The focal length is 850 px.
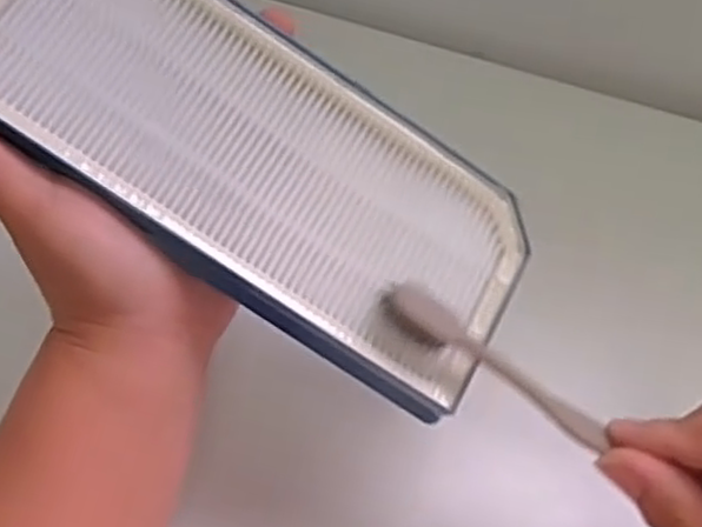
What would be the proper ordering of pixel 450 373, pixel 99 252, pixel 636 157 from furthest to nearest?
pixel 636 157 > pixel 450 373 > pixel 99 252

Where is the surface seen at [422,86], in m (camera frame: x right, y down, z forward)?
(0.056, -0.142, 0.677)

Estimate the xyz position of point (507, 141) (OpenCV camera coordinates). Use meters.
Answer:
(0.121, -0.096, 0.673)

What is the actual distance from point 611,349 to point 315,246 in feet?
1.393

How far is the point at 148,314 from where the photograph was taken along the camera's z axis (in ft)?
0.878

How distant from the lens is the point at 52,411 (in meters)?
0.262

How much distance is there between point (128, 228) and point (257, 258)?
0.140 feet

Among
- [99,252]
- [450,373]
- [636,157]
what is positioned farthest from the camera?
[636,157]

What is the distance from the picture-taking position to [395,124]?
30.3cm

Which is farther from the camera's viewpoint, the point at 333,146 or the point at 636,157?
the point at 636,157

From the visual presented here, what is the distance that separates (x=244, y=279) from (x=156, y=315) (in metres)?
0.031

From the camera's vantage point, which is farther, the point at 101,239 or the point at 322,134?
the point at 322,134

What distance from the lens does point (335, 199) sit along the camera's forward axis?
29.4cm

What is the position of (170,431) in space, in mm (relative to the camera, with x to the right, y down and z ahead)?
(-60, 55, 278)

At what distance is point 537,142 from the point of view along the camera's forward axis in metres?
0.667

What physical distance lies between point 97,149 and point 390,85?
43.7 cm

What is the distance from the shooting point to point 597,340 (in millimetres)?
655

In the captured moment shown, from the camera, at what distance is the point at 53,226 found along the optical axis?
0.844 feet

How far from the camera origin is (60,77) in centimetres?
27.3

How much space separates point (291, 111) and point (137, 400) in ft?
0.369

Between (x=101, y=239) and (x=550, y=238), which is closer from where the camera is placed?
(x=101, y=239)

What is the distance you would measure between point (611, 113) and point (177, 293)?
463 millimetres

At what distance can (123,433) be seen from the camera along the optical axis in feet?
0.864
